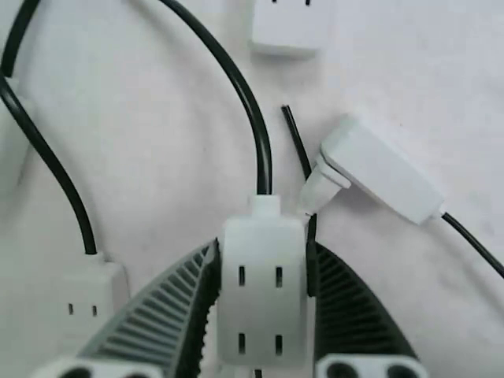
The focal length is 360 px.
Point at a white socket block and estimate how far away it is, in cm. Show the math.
Position in the image: (261, 303)
Endpoints: (221, 282), (305, 282)
Apparent size = 305 − 221 = 84 px
True size ≈ 2.8 cm
Distance from the camera = focal length × true size / apparent size = 360 × 2.8 / 84 = 12.0 cm
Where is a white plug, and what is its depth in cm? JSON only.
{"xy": [287, 27], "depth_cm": 15.0}
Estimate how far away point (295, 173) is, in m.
0.186
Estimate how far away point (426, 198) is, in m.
0.157
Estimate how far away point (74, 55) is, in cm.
17.5
